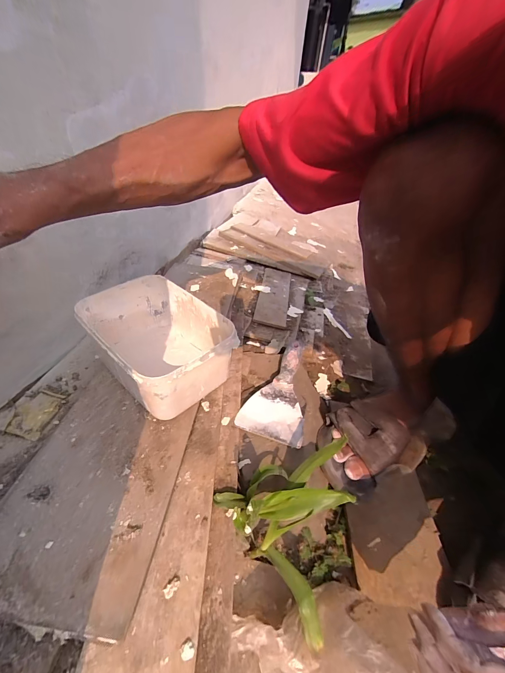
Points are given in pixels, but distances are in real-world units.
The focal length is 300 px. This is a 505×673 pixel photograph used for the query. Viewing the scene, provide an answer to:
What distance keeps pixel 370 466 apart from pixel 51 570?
0.383 m

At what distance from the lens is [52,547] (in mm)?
264

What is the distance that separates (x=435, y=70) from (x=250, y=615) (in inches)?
18.99

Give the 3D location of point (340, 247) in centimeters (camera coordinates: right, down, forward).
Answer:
(33.9, -34.4, 115.7)

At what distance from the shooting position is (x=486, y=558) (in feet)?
1.189

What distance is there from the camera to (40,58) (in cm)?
34.6

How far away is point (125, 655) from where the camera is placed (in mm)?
234

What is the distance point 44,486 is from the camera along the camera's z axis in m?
0.301

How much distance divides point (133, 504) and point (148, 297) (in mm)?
291

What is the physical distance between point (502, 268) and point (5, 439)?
1.836ft

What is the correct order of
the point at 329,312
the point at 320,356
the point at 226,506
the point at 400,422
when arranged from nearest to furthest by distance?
the point at 226,506 → the point at 400,422 → the point at 320,356 → the point at 329,312

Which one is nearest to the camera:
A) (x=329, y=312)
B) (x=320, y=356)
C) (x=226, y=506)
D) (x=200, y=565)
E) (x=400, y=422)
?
(x=200, y=565)

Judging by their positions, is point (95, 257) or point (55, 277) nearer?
point (55, 277)

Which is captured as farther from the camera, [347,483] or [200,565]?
[347,483]

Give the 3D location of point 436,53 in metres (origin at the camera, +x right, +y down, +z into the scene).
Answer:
(0.110, -0.169, 0.179)

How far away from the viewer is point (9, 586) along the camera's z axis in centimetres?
24.3

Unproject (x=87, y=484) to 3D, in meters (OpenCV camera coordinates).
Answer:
(-0.168, 0.150, 0.306)

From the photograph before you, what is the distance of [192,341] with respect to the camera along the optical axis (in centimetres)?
47.1

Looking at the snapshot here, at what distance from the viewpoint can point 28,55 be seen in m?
0.333

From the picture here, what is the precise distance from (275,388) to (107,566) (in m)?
0.291

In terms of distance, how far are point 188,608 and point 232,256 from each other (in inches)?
31.28

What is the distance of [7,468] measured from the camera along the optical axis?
1.092 feet

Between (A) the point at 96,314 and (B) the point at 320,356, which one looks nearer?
(A) the point at 96,314
